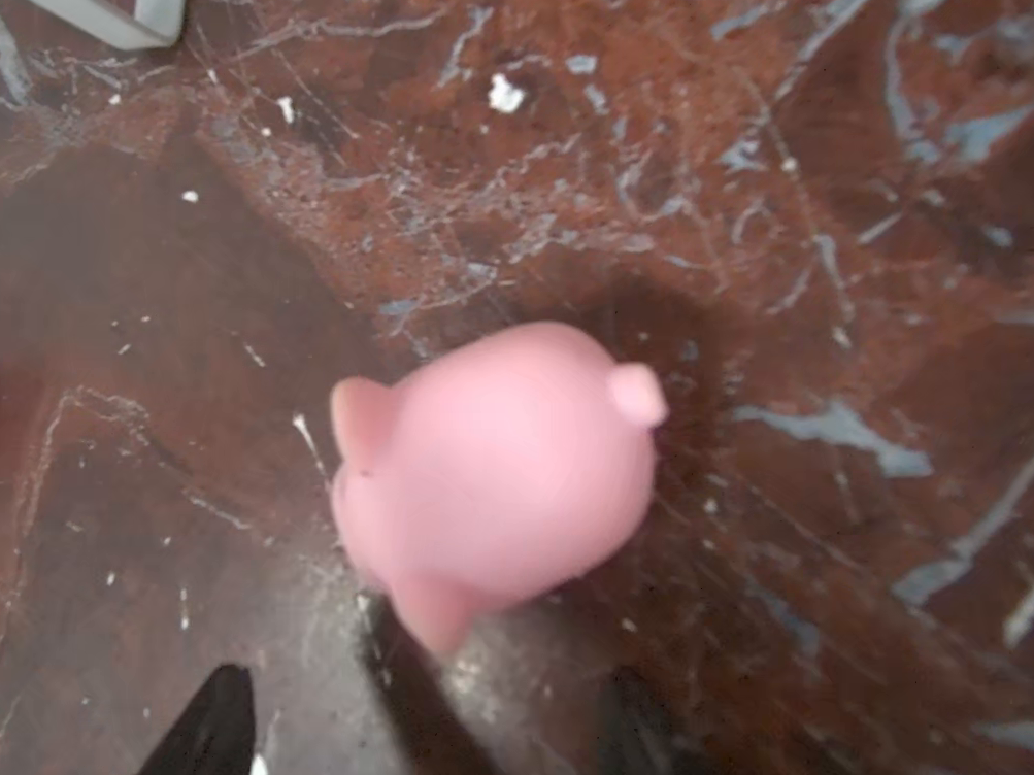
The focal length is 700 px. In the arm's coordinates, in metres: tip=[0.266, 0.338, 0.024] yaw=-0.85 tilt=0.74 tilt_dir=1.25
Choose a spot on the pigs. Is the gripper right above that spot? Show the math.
Pigs: pixel (491, 470)
Spot straight below the gripper: (447, 663)
Error right in the picture ≈ 0.017 m
Error up in the picture ≈ 0.029 m
Picture right, in the arm's axes = (cos(yaw), sin(yaw)) = (cos(-0.85), sin(-0.85)) = (0.660, -0.751)
Picture up, in the arm's axes = (-sin(yaw), cos(yaw)) = (0.751, 0.660)
Move = error right · picture right + error up · picture up = 0.017 · (0.660, -0.751) + 0.029 · (0.751, 0.660) = (0.033, 0.006) m
New position = tip + move = (0.266, 0.338) + (0.033, 0.006) = (0.299, 0.344) m
Length of the move = √(0.033² + 0.006²) = 0.034 m
Lined up (within 0.02 m)? 0.034 ≥ 0.02, so no
